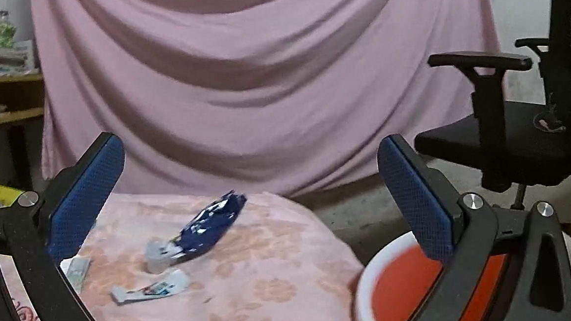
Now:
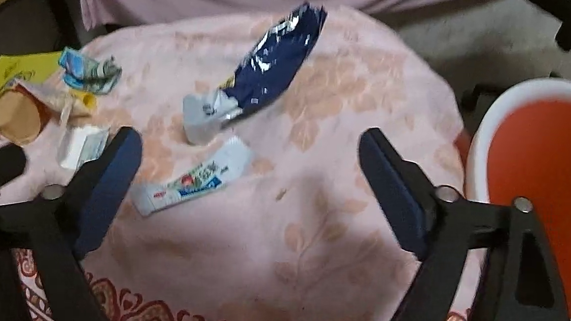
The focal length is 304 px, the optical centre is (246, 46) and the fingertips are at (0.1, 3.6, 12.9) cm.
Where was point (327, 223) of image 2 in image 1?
[237, 314]
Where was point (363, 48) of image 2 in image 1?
[272, 221]
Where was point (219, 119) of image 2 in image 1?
[170, 257]
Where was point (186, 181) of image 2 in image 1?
[146, 290]
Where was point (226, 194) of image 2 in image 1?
[172, 299]
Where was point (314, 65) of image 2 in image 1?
[235, 231]
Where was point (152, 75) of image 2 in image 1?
[120, 228]
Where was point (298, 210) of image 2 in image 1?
[217, 307]
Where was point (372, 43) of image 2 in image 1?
[279, 218]
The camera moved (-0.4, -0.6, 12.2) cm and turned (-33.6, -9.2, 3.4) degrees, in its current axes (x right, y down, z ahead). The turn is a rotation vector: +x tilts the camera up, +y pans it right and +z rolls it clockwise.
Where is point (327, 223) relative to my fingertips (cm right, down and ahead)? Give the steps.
In image 1: (237, 314)
Lens distortion: too large to triangulate
Depth by eye: about 12.4 cm
Right of the camera: about 3.9 cm
Down from the camera: about 8.5 cm
From the fingertips = (right, down, depth) - fingertips = (3.9, 8.5, 12.4) - (0.1, 3.6, 12.9) = (3.8, 4.9, -0.5) cm
Would the fingertips close on that exact spot? no
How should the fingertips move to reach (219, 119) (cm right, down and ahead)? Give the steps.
In image 1: (170, 257)
Lens distortion: too large to triangulate
Depth by eye: about 18.0 cm
Right of the camera = (x - centre x) * depth / focal length = (219 - 246) * 18.0 / 304 = -1.6 cm
Down from the camera = (y - centre y) * depth / focal length = (119 - 46) * 18.0 / 304 = 4.3 cm
From the fingertips = (right, down, depth) - fingertips = (-1.6, 4.3, 18.0) - (0.1, 3.6, 12.9) = (-1.7, 0.7, 5.1) cm
Would the fingertips close on that exact spot? no
